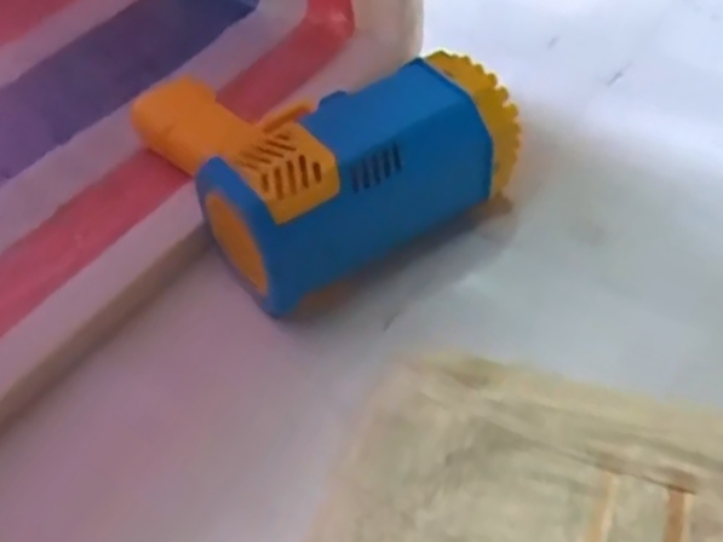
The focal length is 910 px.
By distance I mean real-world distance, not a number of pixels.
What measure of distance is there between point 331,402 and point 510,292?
110mm

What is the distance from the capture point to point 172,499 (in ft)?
1.270

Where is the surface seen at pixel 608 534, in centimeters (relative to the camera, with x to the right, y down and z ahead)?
(9.5, 10.1, 35.4)

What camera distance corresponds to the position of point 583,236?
0.477m

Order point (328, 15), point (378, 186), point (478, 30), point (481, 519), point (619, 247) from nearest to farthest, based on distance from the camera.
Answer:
point (481, 519) < point (378, 186) < point (619, 247) < point (328, 15) < point (478, 30)

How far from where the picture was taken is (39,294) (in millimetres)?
439

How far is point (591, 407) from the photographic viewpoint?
387 millimetres

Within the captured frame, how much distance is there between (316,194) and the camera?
1.319 feet

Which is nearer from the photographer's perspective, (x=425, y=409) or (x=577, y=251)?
(x=425, y=409)

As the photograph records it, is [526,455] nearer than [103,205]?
Yes

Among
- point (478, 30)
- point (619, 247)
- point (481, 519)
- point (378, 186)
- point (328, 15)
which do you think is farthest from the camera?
point (478, 30)

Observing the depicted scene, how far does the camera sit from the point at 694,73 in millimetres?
581

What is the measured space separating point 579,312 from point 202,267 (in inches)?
7.40

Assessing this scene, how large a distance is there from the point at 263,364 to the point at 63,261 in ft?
0.382

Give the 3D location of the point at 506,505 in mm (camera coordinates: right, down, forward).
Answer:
(57, 93, 363)

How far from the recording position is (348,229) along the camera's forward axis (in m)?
0.416

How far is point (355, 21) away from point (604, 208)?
0.196 meters

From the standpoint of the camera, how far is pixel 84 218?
47.0 centimetres

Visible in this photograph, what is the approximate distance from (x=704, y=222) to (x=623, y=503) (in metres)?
0.182

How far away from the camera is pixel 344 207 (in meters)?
0.409

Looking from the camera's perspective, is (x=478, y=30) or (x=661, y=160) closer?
(x=661, y=160)

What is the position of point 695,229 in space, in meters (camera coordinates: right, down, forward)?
(0.171, -0.021, 0.475)

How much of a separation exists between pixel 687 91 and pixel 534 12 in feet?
0.409
